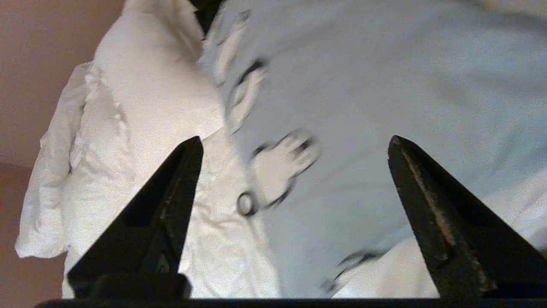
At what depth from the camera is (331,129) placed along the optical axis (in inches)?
9.99

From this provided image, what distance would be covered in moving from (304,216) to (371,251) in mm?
73

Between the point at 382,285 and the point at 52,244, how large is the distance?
162.5 centimetres

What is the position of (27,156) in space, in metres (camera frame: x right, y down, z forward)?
(-2.175, 0.020, 2.422)

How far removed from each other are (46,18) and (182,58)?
164.4 cm

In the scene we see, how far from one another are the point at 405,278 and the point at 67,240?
132.9 cm

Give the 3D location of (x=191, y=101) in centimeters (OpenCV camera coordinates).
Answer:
(-23.5, -15.5, 79.5)

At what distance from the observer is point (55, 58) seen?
1.984 meters

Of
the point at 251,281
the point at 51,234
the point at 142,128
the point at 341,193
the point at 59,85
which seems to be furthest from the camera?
the point at 59,85

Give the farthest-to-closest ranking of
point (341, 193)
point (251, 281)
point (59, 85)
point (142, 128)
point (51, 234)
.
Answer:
point (59, 85), point (51, 234), point (142, 128), point (251, 281), point (341, 193)

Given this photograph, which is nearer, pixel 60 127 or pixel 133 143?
pixel 133 143

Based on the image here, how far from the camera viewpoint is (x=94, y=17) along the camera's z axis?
6.262 feet

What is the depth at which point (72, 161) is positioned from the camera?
1.373m

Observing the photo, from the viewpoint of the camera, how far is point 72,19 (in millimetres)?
1863

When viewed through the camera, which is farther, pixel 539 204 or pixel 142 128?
pixel 142 128

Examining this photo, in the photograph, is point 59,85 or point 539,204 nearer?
point 539,204

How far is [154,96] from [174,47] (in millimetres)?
192

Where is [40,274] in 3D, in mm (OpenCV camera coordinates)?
(-1726, 894, 2025)

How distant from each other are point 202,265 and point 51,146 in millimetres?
1215

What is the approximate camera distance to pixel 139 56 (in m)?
0.889

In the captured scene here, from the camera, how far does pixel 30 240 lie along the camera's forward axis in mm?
1313

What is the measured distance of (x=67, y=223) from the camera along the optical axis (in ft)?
3.630

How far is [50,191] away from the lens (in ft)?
4.262
